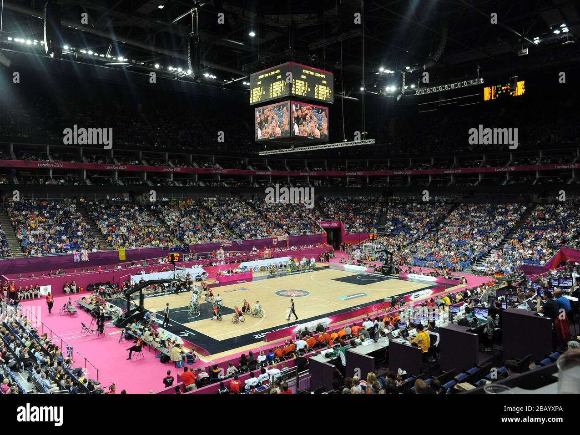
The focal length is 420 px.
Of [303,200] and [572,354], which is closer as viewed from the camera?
[572,354]

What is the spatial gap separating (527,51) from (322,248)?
28.1 meters

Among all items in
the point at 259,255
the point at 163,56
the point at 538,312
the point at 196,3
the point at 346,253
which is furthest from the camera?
the point at 346,253

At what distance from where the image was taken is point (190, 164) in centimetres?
5199

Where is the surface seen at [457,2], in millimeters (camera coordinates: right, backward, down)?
(11054, -27648, -14218)

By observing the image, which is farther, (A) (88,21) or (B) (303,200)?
(B) (303,200)

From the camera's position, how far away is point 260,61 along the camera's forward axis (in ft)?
93.7

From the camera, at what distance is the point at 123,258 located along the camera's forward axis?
3527 centimetres

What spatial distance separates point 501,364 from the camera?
11.7 metres

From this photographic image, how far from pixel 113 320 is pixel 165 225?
2015 centimetres

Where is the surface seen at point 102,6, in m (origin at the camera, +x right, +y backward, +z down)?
(-11.79, -26.34, -13.29)

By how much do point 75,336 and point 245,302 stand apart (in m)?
9.41

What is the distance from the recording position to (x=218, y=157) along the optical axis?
5556 cm

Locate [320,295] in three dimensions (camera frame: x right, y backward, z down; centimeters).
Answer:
(232, -3144, 586)

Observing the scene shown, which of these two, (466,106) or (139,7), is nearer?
(139,7)

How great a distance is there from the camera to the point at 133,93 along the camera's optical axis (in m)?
53.2

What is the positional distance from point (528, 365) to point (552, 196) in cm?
4643

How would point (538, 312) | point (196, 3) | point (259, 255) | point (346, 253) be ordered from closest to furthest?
point (538, 312) < point (196, 3) < point (259, 255) < point (346, 253)

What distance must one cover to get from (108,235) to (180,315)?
1509 cm

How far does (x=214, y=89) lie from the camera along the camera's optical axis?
2175 inches

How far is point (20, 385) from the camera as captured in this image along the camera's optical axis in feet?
41.1

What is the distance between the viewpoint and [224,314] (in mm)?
26372

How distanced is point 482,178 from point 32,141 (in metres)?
51.4
